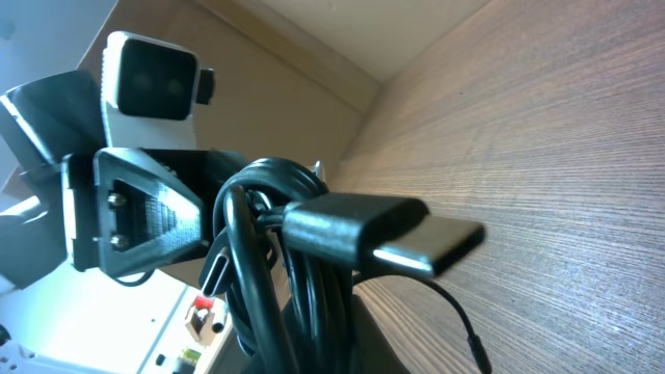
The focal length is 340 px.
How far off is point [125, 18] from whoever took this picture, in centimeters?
89.8
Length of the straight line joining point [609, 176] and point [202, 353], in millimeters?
2294
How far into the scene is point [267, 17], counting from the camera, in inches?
37.0
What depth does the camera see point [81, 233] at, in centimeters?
17.8
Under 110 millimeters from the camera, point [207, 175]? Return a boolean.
False
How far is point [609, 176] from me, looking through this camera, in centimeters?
22.3
